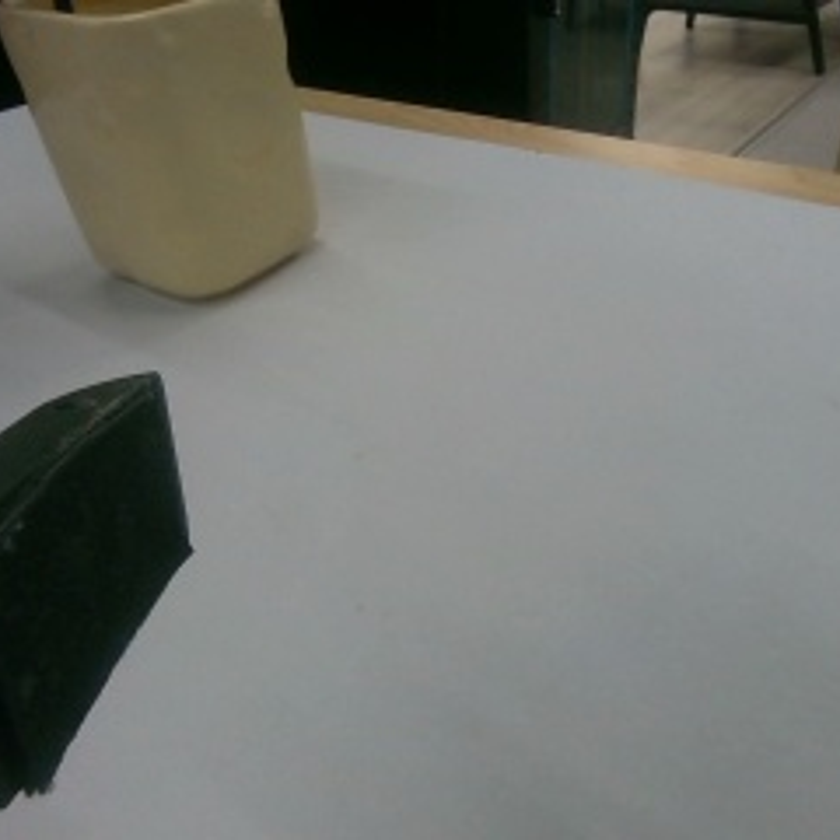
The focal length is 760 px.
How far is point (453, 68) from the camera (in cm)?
147.3
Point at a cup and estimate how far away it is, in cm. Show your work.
Location: (169, 138)
Edges: (52, 161), (298, 105)
Apparent span = sqrt((298 - 52)**2 + (161 - 105)**2) = 252 px
True span ~ 10.0 cm
Distance = focal length * true span / apparent span = 760 * 10.0 / 252 = 30.2 cm
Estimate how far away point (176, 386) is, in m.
0.278
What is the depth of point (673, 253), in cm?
34.3
